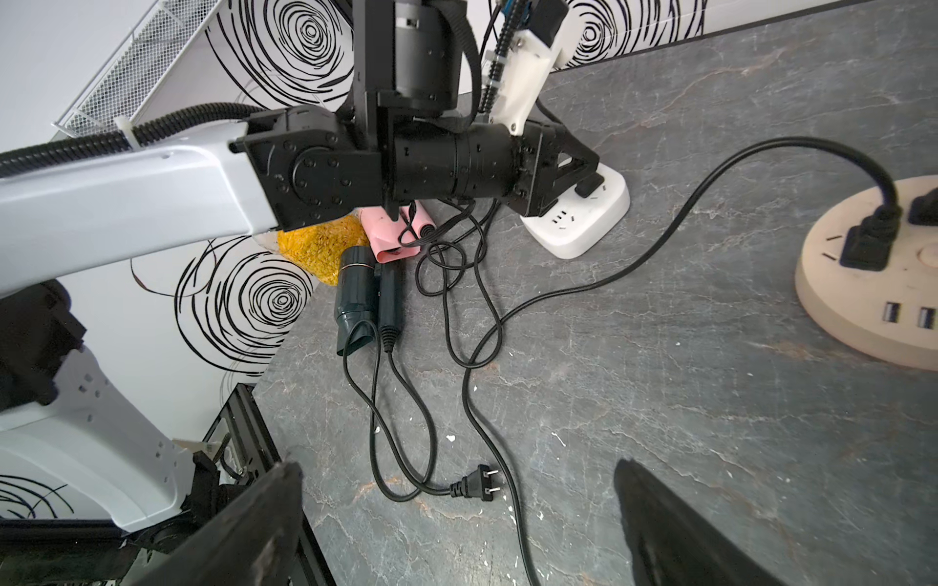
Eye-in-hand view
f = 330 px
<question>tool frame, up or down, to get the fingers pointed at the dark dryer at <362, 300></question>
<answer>down</answer>
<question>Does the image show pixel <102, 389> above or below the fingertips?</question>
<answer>above</answer>
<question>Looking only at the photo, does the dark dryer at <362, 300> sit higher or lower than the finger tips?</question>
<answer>higher</answer>
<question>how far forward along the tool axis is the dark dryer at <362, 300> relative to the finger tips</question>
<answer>35.8 cm</answer>
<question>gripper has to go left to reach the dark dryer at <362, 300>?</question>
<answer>yes</answer>
